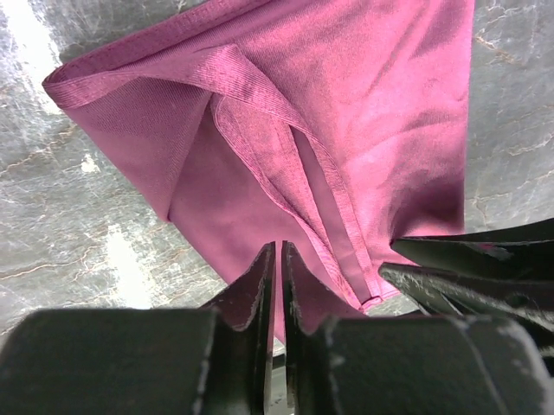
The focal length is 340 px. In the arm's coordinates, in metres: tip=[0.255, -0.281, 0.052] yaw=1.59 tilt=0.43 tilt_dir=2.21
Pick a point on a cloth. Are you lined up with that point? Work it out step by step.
Cloth: at (299, 121)
Where the gripper would land: (254, 205)
Gap right in the picture ≈ 0.020 m
Gap up in the picture ≈ 0.046 m
Picture right, in the arm's axes = (cos(yaw), sin(yaw)) = (cos(1.59), sin(1.59)) = (-0.019, 1.000)
Picture up, in the arm's axes = (-sin(yaw), cos(yaw)) = (-1.000, -0.019)
Move = gap right × picture right + gap up × picture up = 0.020 × (-0.019, 1.000) + 0.046 × (-1.000, -0.019) = (-0.046, 0.019) m
Goal = tip + move = (0.255, -0.281) + (-0.046, 0.019) = (0.209, -0.262) m
Distance to move = √((-0.046)² + 0.019²) = 0.050 m
Lined up (within 0.02 m)? 0.050 ≥ 0.02, so no
